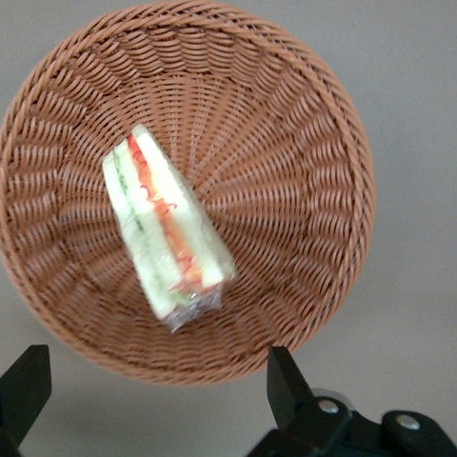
How far would my fingertips travel in a straight line to get to the basket located at (301, 144)? Reply in plain English.
Answer: Distance from the fingertips to the basket located at (301, 144): 8.5 inches.
